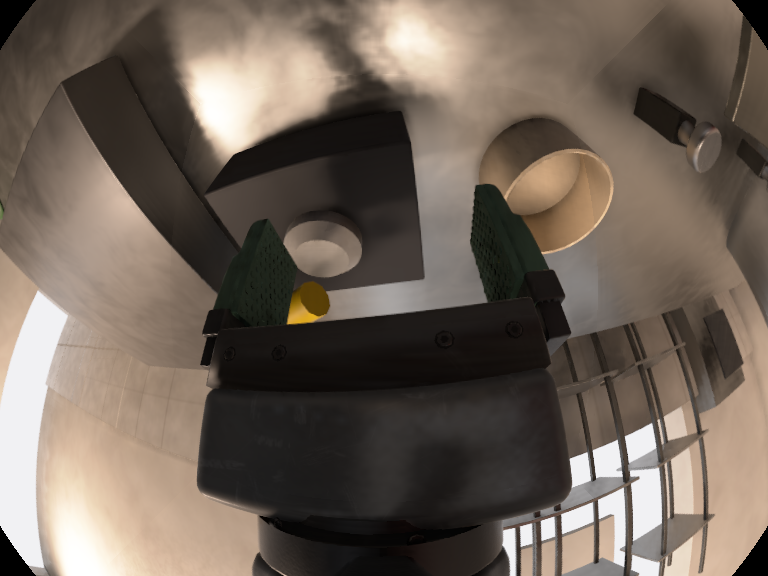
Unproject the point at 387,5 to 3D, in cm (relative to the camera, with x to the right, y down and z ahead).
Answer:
(0.2, -16.1, 9.5)

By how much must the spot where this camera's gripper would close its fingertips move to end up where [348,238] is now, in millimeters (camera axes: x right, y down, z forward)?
(-17, -1, 33)

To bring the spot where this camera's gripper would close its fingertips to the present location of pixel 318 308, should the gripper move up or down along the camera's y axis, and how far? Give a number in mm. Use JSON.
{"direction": "down", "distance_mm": 40}

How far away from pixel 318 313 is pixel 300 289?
17 millimetres

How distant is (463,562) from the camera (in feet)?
0.106

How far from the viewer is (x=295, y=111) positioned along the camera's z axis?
0.493ft

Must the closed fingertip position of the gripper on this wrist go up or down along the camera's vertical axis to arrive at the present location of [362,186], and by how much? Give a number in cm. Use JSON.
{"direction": "up", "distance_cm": 2.8}

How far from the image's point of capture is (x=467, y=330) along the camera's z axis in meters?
0.063

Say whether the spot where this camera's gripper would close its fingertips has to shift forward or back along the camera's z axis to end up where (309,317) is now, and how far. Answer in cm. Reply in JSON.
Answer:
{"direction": "forward", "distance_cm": 2.0}

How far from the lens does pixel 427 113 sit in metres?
0.157

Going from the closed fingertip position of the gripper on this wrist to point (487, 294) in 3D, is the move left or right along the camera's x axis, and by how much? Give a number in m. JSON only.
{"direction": "right", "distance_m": 0.050}

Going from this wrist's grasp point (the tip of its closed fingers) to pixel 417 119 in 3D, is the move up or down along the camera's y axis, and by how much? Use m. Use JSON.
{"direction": "up", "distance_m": 0.087}

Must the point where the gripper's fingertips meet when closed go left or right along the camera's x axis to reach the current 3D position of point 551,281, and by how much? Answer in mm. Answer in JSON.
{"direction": "right", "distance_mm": 56}

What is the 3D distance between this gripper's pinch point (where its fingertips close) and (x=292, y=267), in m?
0.049

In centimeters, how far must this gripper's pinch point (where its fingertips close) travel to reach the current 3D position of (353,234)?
3.7

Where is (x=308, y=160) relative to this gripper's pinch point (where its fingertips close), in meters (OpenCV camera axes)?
(-0.035, -0.039, 0.002)

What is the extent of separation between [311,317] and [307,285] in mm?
18

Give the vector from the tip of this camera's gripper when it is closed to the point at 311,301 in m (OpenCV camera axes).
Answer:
(-0.036, 0.036, 0.020)

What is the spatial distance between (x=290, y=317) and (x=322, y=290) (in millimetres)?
25

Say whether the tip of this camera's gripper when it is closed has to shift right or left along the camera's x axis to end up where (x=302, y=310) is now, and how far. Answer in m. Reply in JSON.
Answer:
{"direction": "left", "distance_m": 0.040}
